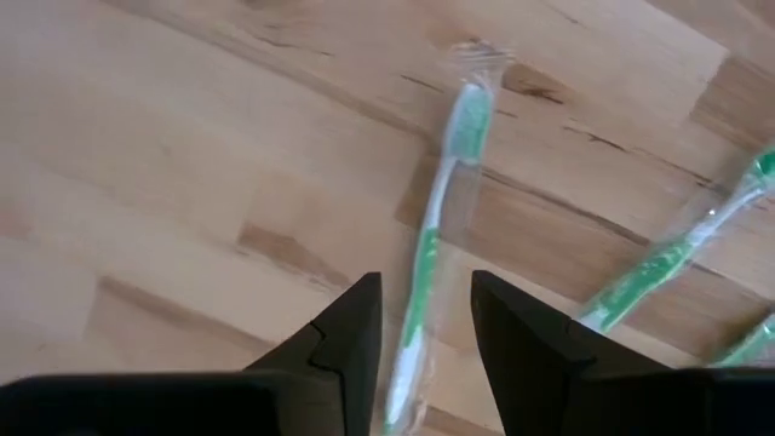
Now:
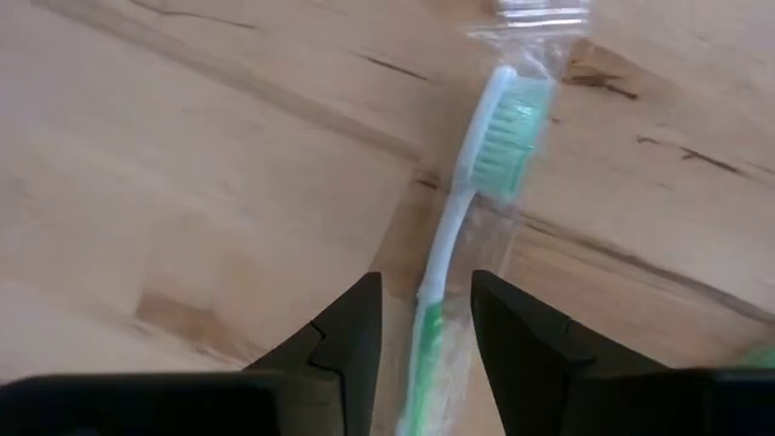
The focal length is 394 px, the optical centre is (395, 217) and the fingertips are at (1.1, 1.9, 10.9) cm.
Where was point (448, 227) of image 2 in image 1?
[440, 180]
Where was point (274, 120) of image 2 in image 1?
[340, 113]
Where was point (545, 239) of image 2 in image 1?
[504, 188]
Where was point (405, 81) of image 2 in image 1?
[423, 90]
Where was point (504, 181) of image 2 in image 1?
[470, 151]
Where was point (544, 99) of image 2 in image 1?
[489, 104]
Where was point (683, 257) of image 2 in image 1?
[593, 202]
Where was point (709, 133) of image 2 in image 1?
[604, 126]
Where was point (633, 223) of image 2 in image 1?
[562, 180]
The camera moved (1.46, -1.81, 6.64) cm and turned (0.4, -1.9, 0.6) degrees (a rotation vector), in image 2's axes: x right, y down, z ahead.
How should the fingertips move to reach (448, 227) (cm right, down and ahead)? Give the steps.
In image 1: (440, 180)
Lens distortion: small
With the camera's turn undone = (440, 180) rotated by (-0.4, 1.9, -0.6) degrees = (453, 182)
Shift in y = 182 - 227 = -45 px
Pixels from centre = 182 - 217 = -35 px
Depth = (focal length * move down - pixels from centre * move ahead) / shift = (394 * (-1.81) - (-35) * 6.64) / (-45) = (-713.14 - (-232.4)) / (-45) = -480.74 / (-45) = 10.7 cm
Right of the camera = (x - centre x) * depth / focal length = (448 - 395) * 10.7 / 394 = 1.4 cm
Down from the camera = (y - centre y) * depth / focal length = (227 - 217) * 10.7 / 394 = 0.3 cm
Offset = (right, down, depth) - fingertips = (1.4, 0.3, 10.7) - (1.1, 1.9, 10.9) = (0.3, -1.6, -0.2) cm
Between the fingers? maybe
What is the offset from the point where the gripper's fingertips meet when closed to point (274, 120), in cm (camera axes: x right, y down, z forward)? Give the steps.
In image 1: (340, 113)
Lens distortion: small
With the camera's turn undone = (340, 113) rotated by (-0.4, 1.9, -0.6) degrees = (352, 117)
Shift in x = 352 - 274 = 78 px
Pixels from centre = 352 - 395 = -43 px
Depth = (focal length * move right - pixels from centre * move ahead) / shift = (394 * 1.46 - (-43) * 6.64) / 78 = (575.24 - (-285.52)) / 78 = 860.76 / 78 = 11.0 cm
Right of the camera = (x - centre x) * depth / focal length = (274 - 395) * 11.0 / 394 = -3.4 cm
Down from the camera = (y - centre y) * depth / focal length = (120 - 217) * 11.0 / 394 = -2.7 cm
Offset = (right, down, depth) - fingertips = (-3.4, -2.7, 11.0) - (1.1, 1.9, 10.9) = (-4.5, -4.6, 0.1) cm
Between the fingers? no
